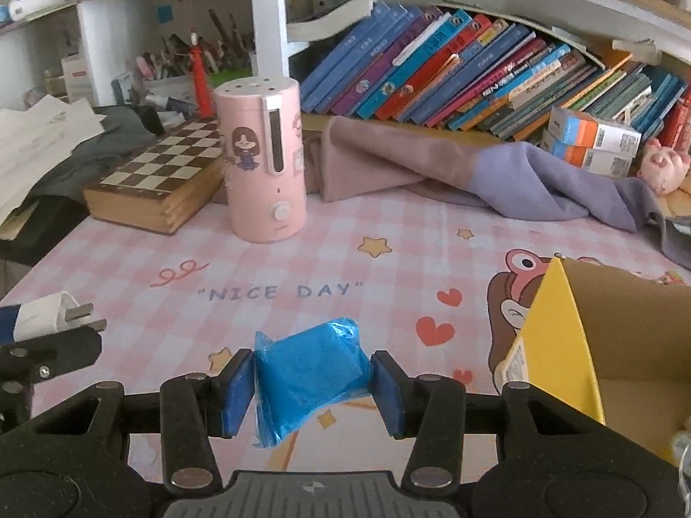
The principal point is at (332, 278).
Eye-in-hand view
Give the 3D coordinates of the pink humidifier relative to the camera origin, in cm, with the axis convention x right, y forward, z up.

(-4.4, 38.1, 9.7)

Can you work out the 3D position of the crinkly blue packet relative to the camera? Please use x right, y forward, z up and give the numbers in cm.

(-0.1, 12.7, -3.7)

